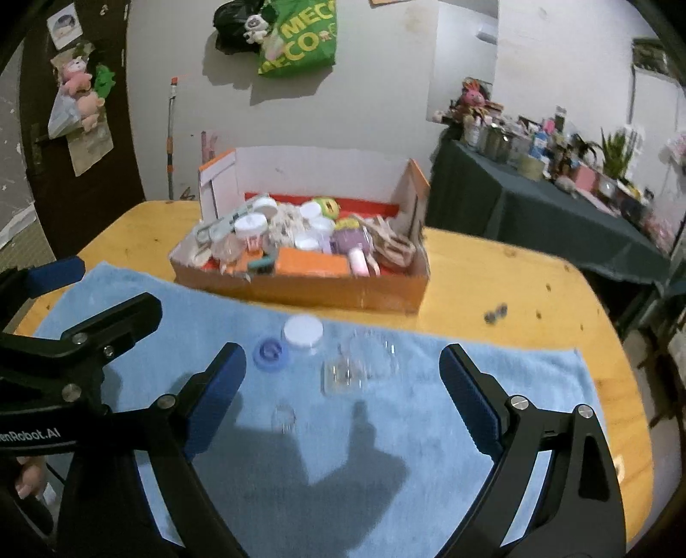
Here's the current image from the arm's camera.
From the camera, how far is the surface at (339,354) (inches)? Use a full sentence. The picture puts the surface at (339,354) at a depth of 8.9 in.
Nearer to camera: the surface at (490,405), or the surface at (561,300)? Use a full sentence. In the depth comparison of the surface at (490,405) and the surface at (561,300), the closer one is the surface at (490,405).
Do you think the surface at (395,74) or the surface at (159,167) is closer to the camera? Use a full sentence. Weighing the surface at (395,74) against the surface at (159,167) for camera distance, the nearer is the surface at (395,74).
